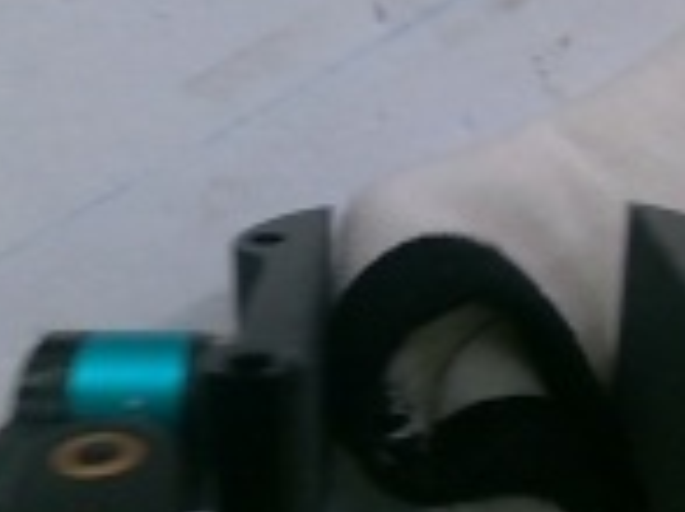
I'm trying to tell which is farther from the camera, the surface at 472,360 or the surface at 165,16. The surface at 165,16.
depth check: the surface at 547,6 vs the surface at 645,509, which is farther The surface at 547,6.
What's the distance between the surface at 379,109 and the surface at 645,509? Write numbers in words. Six centimetres.
